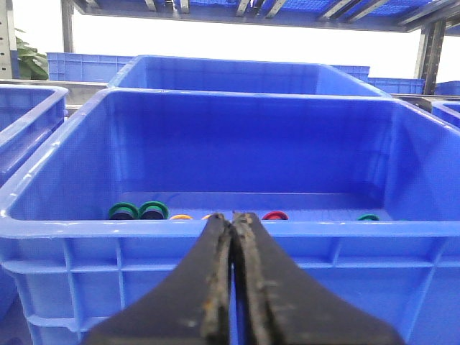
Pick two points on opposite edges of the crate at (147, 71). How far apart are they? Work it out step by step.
Real span ≈ 43.5 cm
Edge pixels: (120, 70), (362, 81)
Apparent span = √((362 − 120)² + (81 − 70)²) = 242 px
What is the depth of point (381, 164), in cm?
54.6
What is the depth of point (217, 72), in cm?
76.3
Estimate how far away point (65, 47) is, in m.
2.01
